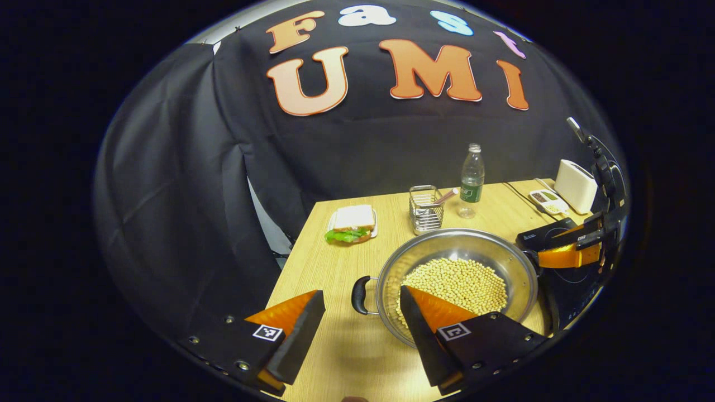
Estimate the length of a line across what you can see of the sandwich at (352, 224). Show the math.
Physical span ≈ 10.3 cm
Edge pixels: (334, 224), (375, 224)
Span in pixels = 375 − 334 = 41 px
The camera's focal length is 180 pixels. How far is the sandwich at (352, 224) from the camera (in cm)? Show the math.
Depth = focal length × physical span ÷ span in pixels = 180 × 10.3 ÷ 41 = 45.2 cm
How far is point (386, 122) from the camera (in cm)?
57.6
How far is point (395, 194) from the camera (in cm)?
65.2
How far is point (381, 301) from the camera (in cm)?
22.2
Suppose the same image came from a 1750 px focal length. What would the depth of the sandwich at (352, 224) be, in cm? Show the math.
Depth = focal length × physical span ÷ span in pixels = 1750 × 10.3 ÷ 41 = 439.6 cm
